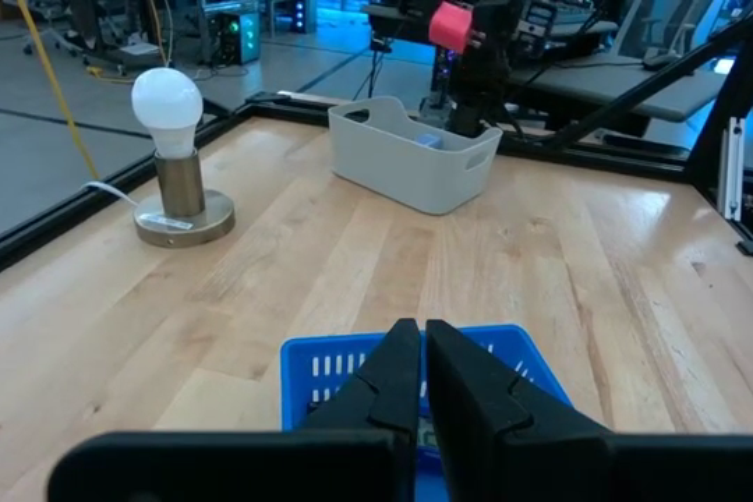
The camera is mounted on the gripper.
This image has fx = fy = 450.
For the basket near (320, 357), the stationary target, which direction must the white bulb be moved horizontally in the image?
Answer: Right
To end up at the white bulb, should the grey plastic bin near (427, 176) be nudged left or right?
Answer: Left
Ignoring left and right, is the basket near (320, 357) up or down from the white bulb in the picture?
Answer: Down
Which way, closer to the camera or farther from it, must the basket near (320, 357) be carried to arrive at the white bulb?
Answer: Farther
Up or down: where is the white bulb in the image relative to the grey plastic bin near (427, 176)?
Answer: Up
